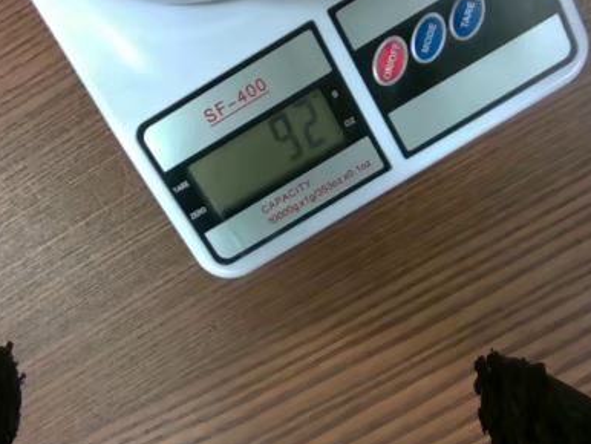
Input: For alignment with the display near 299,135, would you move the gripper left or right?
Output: right
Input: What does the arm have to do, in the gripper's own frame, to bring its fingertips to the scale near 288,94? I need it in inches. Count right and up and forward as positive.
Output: (0.4, 1.3, 3.5)
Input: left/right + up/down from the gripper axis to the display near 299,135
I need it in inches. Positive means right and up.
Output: (0.5, 0.8)
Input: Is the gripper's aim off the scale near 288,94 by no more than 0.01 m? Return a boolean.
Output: false
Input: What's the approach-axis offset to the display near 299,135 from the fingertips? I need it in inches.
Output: 3.4
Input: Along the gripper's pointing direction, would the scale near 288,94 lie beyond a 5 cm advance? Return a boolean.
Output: true
